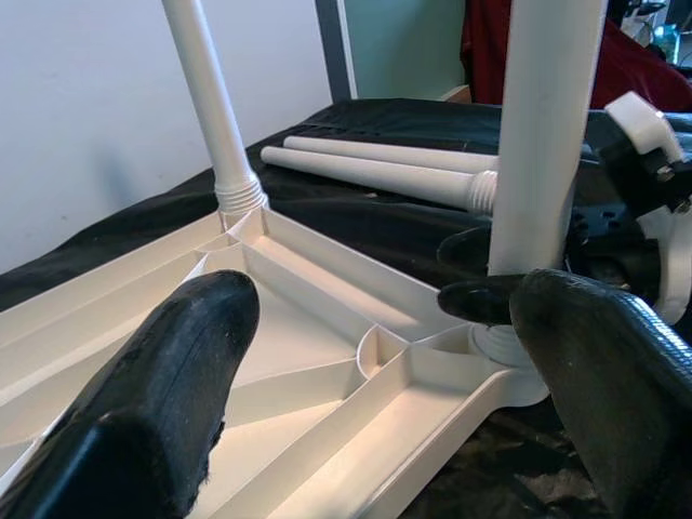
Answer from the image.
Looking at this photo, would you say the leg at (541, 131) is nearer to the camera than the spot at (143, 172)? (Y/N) Y
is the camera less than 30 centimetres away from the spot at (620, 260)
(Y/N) Y
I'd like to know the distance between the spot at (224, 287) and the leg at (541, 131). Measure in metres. ~0.152 metres
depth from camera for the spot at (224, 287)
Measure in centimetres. ~8.6 centimetres
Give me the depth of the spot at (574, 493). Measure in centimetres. ~19.7 centimetres
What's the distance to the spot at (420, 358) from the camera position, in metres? ~0.250 metres
